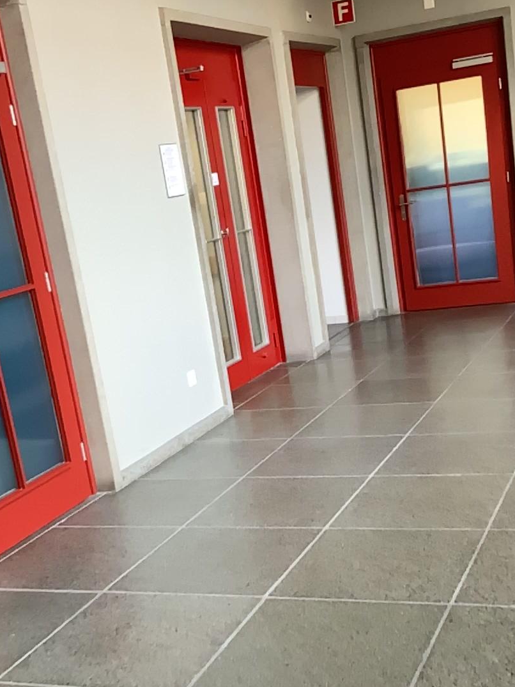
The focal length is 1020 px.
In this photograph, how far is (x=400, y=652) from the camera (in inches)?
122

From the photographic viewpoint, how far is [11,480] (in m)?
4.80

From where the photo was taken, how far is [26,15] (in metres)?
4.90

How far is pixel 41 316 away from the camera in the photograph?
5.03 meters

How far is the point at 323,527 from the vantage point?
4.27m

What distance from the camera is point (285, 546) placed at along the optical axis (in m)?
4.13

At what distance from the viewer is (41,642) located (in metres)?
3.55

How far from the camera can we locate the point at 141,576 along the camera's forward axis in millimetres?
4039
